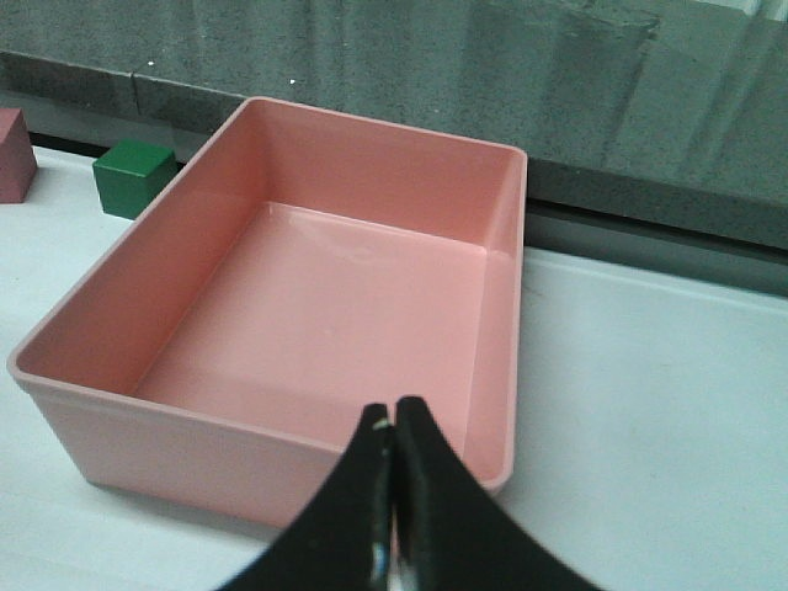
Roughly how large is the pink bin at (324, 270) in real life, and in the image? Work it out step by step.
Physical size ≈ 23.9 cm
Opposite edges: (88, 274), (516, 360)
Size in the image = sqrt((516 - 88)^2 + (360 - 274)^2) = 437 px
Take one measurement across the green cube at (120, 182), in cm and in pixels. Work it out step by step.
Physical size ≈ 6.8 cm
Opposite edges: (102, 203), (156, 145)
Size in the image = sqrt((156 - 102)^2 + (203 - 145)^2) = 79 px
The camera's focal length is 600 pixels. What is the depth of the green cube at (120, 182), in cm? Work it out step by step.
Distance = focal length * physical size / size in the image = 600 * 6.8 / 79 = 51.6 cm
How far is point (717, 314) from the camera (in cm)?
53.4
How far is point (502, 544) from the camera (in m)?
0.068
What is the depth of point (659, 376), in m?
0.470
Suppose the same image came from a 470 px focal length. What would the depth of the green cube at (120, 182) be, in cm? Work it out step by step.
Distance = focal length * physical size / size in the image = 470 * 6.8 / 79 = 40.5 cm
